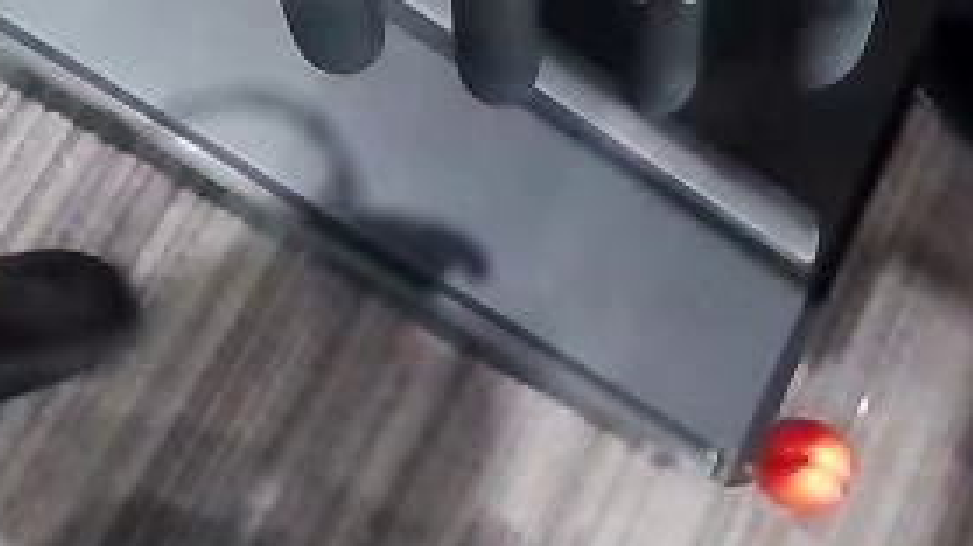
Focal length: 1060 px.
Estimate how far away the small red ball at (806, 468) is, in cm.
69.9
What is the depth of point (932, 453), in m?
0.774
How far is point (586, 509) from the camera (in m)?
0.673
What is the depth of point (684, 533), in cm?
69.8
